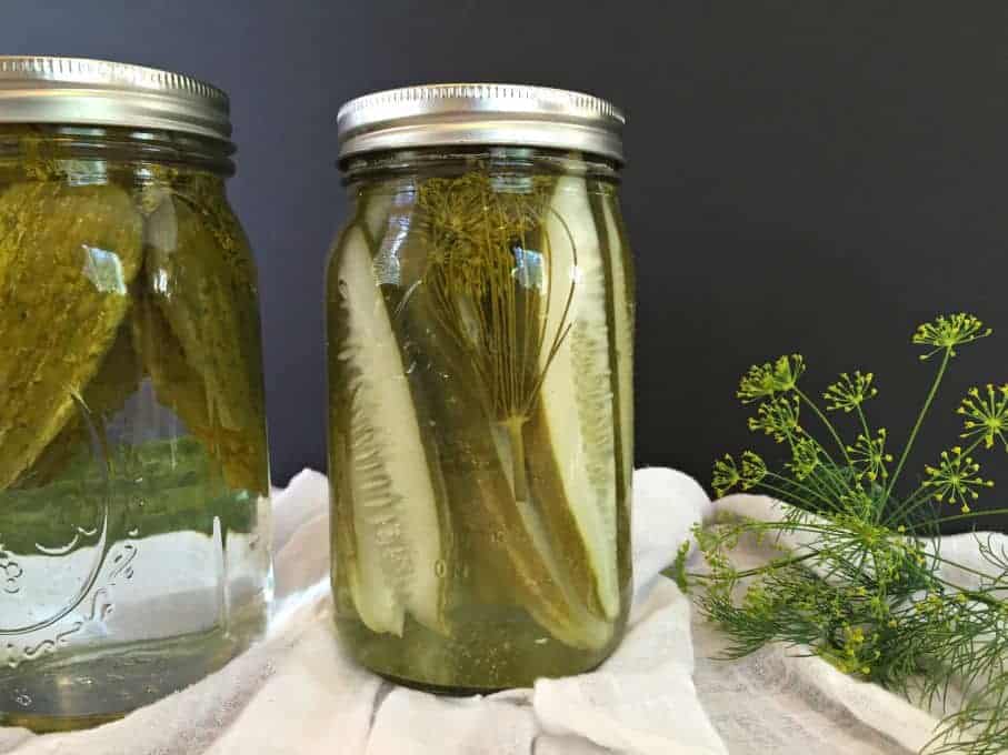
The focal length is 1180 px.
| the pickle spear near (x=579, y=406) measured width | 2.4 cm. |
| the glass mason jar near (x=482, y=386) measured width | 8.8 cm. |
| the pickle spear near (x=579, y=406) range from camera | 35.2 cm. |
